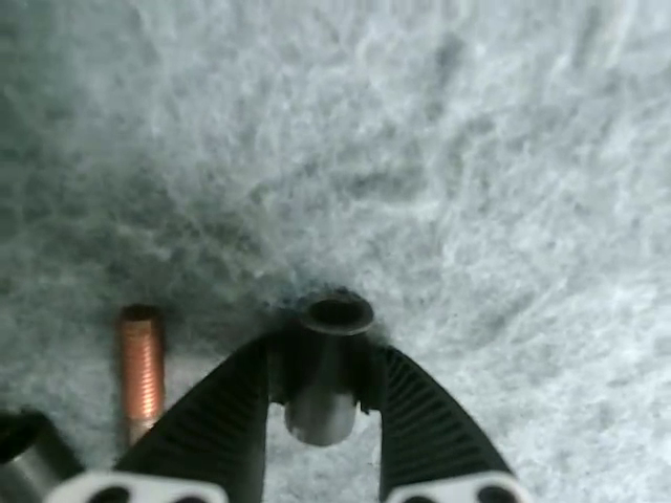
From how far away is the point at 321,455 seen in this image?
0.416ft

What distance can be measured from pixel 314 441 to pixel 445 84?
0.253 feet

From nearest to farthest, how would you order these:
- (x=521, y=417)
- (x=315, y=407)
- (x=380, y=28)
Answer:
(x=380, y=28), (x=315, y=407), (x=521, y=417)

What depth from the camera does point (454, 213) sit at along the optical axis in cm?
9.3

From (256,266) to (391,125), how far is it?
0.039 metres

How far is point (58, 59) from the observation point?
0.077 m

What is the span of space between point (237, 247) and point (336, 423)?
0.140ft

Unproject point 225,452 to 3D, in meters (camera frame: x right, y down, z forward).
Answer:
(-0.021, 0.034, 0.081)

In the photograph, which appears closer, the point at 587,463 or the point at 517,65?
the point at 517,65

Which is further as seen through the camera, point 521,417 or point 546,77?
point 521,417

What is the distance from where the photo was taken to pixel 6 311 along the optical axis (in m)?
0.100

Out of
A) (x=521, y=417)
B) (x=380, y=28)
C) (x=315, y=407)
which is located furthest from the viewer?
(x=521, y=417)

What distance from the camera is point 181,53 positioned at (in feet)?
0.253

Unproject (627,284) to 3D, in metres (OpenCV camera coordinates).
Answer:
(0.060, 0.007, 0.102)

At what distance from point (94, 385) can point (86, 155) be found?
57 millimetres

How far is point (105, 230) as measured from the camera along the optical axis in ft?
0.302

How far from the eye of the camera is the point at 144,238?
0.305ft

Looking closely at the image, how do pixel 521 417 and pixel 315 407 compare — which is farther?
pixel 521 417

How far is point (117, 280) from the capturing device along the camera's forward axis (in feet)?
0.320

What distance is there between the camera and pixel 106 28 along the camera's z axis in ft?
0.245

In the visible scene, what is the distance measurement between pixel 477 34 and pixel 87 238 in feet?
0.264

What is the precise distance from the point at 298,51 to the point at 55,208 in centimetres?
5.4

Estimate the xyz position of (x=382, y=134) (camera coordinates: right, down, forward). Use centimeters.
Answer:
(0.6, -2.1, 8.5)
